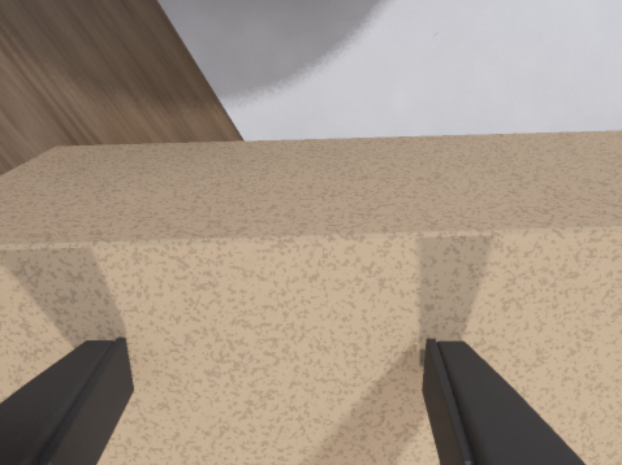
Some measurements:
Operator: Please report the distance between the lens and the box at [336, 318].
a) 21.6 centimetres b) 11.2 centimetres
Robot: b)
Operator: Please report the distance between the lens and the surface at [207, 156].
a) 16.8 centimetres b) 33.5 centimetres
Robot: a)
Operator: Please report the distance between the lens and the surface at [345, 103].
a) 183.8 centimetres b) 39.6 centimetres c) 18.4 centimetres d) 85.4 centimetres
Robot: c)
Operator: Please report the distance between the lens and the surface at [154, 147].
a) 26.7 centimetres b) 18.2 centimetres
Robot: b)
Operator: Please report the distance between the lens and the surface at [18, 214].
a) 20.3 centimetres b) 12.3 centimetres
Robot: b)
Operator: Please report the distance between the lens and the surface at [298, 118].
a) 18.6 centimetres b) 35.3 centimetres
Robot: a)
